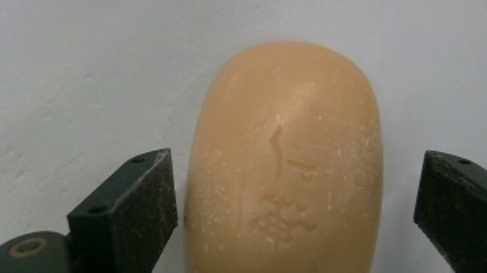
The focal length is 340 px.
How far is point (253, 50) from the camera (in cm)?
9.3
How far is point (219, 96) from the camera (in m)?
0.091
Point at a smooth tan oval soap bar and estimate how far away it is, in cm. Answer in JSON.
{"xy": [283, 206], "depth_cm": 8.0}
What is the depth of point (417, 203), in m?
0.115
